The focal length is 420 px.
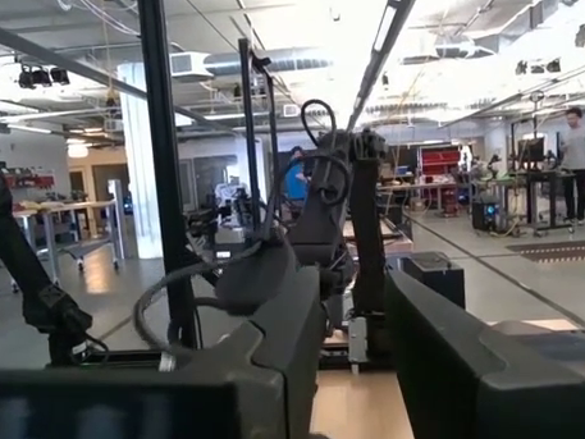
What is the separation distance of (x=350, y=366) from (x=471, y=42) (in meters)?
5.116

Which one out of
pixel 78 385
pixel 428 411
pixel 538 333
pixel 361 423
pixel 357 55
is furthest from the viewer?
pixel 357 55

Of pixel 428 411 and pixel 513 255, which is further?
pixel 513 255

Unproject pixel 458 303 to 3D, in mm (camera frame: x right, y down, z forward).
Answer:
(969, 490, 2355)

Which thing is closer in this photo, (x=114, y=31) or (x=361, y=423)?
(x=361, y=423)

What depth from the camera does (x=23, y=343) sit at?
327.4 centimetres

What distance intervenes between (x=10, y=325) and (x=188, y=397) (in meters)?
4.522

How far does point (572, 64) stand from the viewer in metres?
4.879

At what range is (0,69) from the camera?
505.3 cm

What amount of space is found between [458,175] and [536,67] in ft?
5.266

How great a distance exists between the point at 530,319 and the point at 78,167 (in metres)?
5.350

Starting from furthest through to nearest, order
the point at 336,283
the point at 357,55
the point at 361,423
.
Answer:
the point at 357,55, the point at 361,423, the point at 336,283

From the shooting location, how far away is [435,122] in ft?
17.761

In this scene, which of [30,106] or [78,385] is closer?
[78,385]

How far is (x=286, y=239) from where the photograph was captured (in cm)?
35.2

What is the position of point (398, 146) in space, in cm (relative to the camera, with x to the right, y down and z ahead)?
(140.6, -96.2, 538.8)

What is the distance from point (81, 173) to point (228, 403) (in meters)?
6.116

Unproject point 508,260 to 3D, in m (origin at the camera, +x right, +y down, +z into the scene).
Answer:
(2.359, 0.445, 4.378)

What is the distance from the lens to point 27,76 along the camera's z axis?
4992 millimetres

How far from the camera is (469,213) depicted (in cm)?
571.2

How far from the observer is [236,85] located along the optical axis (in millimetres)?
5331

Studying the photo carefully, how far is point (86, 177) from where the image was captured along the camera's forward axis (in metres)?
5.461

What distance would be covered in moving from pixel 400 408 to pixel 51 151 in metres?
5.950
